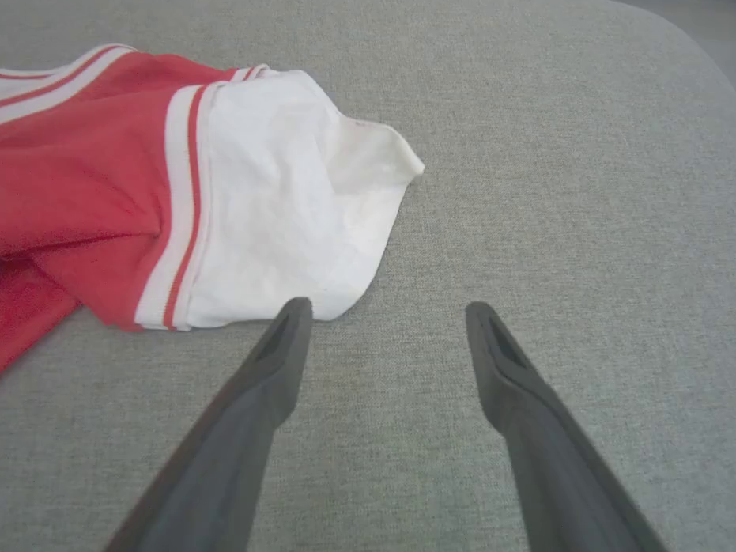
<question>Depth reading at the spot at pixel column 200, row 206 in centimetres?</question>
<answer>16.0</answer>
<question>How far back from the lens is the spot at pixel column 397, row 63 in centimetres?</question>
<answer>23.6</answer>
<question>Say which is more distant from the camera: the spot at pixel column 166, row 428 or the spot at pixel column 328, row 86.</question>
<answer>spot at pixel column 328, row 86</answer>
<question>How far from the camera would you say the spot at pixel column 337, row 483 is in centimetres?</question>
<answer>13.7</answer>
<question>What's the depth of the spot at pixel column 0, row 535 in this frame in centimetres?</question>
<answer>12.7</answer>
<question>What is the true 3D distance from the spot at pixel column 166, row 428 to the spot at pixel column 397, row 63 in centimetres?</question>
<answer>22.7</answer>
